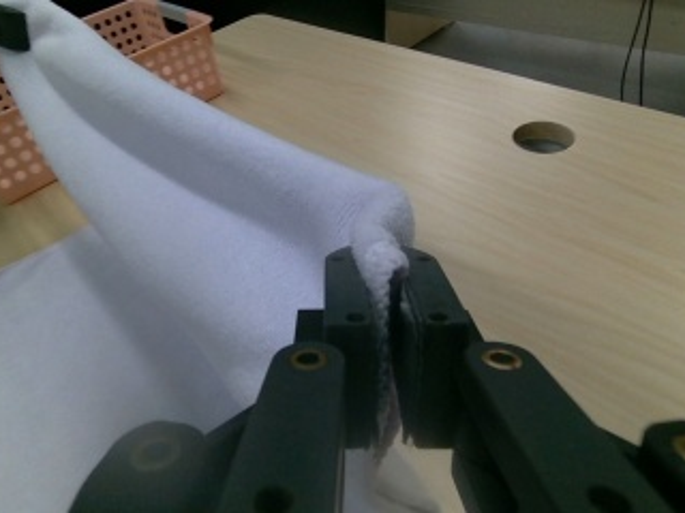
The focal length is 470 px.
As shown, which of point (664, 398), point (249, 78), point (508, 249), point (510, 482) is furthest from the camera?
point (249, 78)

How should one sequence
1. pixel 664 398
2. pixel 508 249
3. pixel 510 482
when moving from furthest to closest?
pixel 508 249
pixel 664 398
pixel 510 482

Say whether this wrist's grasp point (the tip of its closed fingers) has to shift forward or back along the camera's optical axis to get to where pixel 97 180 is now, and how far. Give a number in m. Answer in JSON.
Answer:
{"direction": "forward", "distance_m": 0.106}

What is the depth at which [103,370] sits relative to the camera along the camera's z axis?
29.7 centimetres

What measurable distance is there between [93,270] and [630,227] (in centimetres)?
39.9

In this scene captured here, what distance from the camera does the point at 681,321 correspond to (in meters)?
0.261

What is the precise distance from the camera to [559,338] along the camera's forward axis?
26.5 centimetres

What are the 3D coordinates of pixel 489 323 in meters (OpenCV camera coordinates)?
(0.087, 0.040, 0.279)

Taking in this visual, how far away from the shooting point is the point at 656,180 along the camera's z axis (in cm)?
34.1

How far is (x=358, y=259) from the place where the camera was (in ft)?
0.352

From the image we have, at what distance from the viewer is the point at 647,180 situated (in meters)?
0.342

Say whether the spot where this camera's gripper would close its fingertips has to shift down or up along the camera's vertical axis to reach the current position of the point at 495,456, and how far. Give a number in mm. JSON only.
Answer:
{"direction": "down", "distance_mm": 19}

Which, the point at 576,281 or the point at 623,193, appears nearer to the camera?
the point at 576,281

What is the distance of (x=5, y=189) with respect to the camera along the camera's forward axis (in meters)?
0.446

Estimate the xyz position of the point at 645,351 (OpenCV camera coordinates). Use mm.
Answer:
(163, 51, 252)

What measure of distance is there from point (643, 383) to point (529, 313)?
0.066 m

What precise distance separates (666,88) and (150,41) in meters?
1.385

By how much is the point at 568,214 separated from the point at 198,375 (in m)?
0.273

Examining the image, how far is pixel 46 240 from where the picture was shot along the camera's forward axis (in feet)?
1.336

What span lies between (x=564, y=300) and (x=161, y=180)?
0.235m

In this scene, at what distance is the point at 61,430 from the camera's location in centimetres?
27.2

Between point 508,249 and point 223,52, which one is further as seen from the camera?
point 223,52

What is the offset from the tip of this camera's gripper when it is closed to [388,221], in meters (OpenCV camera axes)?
(0.005, -0.016, 0.011)

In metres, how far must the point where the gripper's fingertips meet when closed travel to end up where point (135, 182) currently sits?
0.142

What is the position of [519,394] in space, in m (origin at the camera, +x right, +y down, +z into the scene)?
(0.024, 0.018, 0.062)

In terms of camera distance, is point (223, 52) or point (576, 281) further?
point (223, 52)

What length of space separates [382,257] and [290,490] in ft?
0.202
